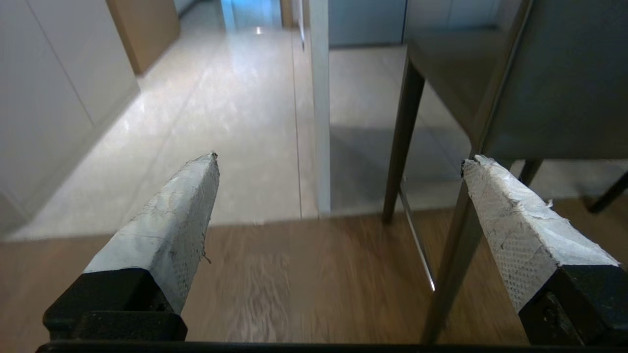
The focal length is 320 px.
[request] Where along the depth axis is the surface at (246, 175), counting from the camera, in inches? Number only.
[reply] 49.7
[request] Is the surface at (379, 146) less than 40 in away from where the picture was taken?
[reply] No.
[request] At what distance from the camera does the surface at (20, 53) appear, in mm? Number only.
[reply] 1127
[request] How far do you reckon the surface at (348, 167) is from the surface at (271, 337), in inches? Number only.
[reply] 27.9
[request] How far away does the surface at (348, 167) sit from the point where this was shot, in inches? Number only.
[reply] 50.5
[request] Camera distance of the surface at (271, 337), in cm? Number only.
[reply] 77.8
